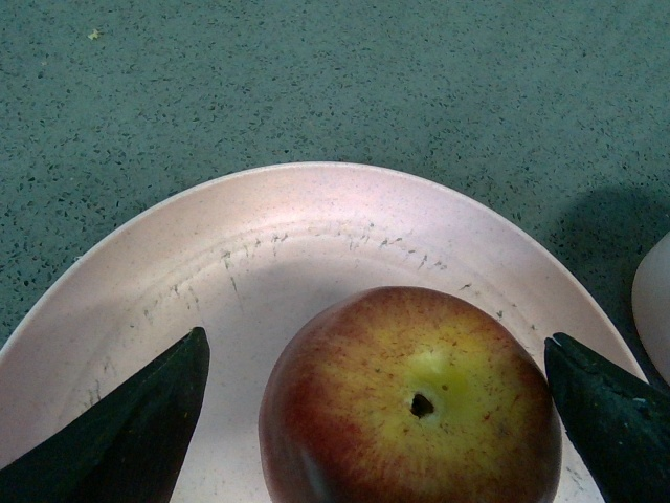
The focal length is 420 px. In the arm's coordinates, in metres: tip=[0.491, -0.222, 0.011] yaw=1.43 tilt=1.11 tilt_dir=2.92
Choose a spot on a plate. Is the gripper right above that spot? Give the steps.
Plate: pixel (243, 256)
Where the gripper would land: (370, 345)
Error right in the image: about -0.037 m
Error up in the image: about 0.057 m
Image right, in the arm's axes = (cos(yaw), sin(yaw)) = (cos(1.43), sin(1.43)) = (0.140, 0.990)
Image up, in the arm's axes = (-sin(yaw), cos(yaw)) = (-0.990, 0.140)
Move = error right * image right + error up * image up = -0.037 * (0.140, 0.990) + 0.057 * (-0.990, 0.140) = (-0.062, -0.029) m
Target = tip + move = (0.491, -0.222) + (-0.062, -0.029) = (0.429, -0.251) m
Distance to move = sqrt((-0.062)^2 + (-0.029)^2) = 0.068 m
Lined up (within 0.02 m)? 0.068 >= 0.02, so no
